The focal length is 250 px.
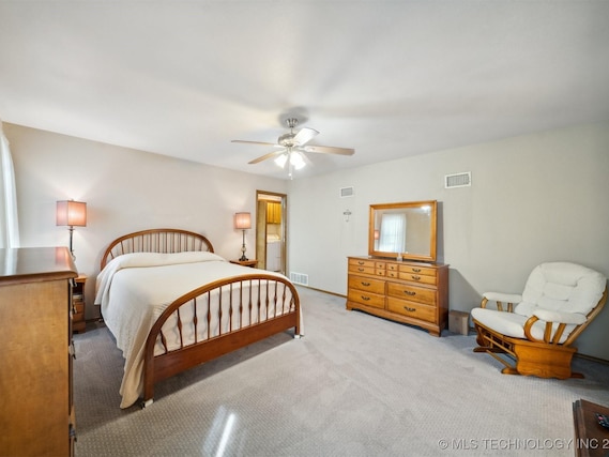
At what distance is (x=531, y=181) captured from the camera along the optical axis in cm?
311

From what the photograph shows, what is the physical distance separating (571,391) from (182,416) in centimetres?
321

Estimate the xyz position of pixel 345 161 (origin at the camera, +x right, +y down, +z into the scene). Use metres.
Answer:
(0.68, -1.16, 4.29)

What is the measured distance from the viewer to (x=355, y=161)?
4321mm

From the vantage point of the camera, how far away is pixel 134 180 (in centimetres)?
369

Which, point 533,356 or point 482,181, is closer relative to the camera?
point 533,356

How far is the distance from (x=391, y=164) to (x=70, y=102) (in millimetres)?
4257

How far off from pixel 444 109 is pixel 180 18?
236cm

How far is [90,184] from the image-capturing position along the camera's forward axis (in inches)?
130

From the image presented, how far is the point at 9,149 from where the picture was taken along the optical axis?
250 cm

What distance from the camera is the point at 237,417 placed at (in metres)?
1.76

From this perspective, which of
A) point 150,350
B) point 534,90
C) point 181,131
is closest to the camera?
point 150,350

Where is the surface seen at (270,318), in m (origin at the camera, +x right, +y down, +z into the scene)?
(-0.40, 1.02, 2.77)

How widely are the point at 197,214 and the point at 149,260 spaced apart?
4.41ft

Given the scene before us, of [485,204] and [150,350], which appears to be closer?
[150,350]

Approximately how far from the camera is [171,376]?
203cm

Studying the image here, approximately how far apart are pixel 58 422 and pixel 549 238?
4.32 m

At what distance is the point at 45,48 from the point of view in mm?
1565

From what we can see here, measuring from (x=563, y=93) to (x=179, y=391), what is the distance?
4150 millimetres

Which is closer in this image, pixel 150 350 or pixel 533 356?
pixel 150 350

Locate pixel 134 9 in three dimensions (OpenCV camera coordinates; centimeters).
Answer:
(-94, -121, 130)

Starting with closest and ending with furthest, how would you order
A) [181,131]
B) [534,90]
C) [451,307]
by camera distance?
1. [534,90]
2. [181,131]
3. [451,307]

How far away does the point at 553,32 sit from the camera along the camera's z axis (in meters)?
1.57
